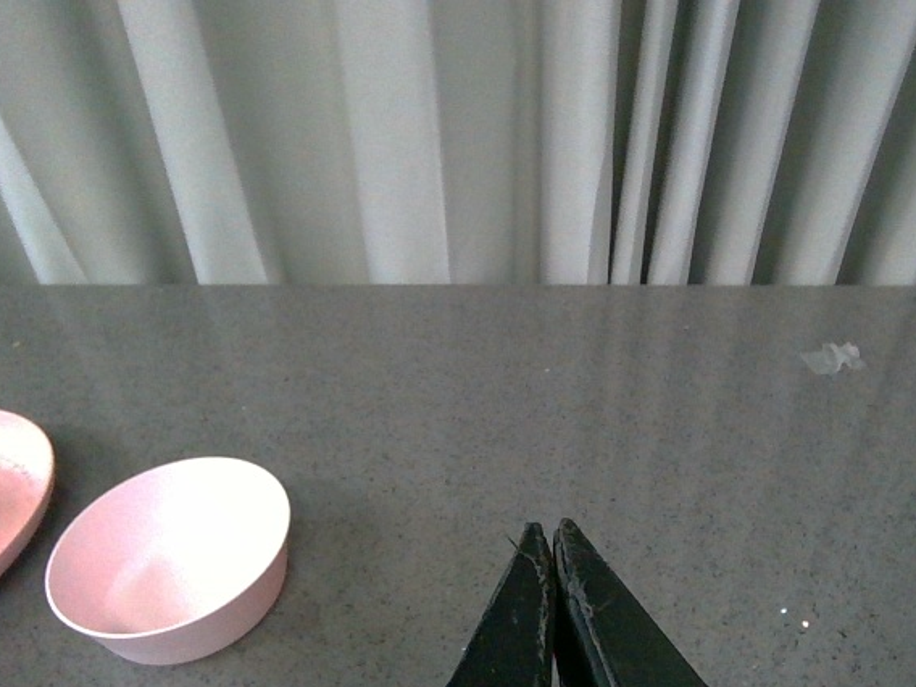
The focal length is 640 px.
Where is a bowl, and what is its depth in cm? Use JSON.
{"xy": [170, 568], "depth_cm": 35.9}
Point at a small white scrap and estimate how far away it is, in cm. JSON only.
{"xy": [829, 358], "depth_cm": 54.8}
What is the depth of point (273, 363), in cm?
54.1
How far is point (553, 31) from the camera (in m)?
0.526
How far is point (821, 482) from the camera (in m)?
0.421
